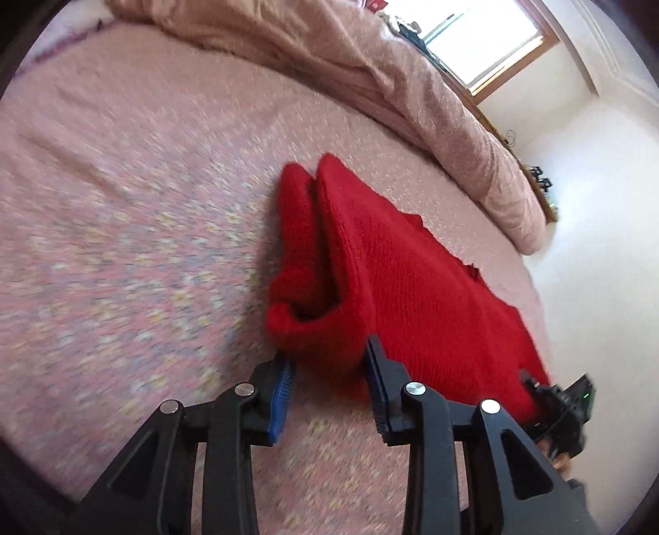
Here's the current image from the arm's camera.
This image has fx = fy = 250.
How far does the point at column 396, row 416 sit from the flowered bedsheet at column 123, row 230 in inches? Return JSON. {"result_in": 6.9}
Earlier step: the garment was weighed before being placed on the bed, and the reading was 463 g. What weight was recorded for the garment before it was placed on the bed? The recorded weight was 463 g.
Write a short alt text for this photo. Black gripper jaws near a red knit garment on a pink floral bed, with another gripper at the far end.
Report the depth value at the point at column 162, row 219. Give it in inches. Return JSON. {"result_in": 5.5}
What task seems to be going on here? Folding or handling a knit garment
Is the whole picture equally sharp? No, parts of it are blurred, especially the patterned fabric on the left.
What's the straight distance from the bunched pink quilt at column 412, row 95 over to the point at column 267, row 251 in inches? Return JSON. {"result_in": 17.7}
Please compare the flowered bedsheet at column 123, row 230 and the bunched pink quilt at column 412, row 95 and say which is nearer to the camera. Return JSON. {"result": "flowered bedsheet"}
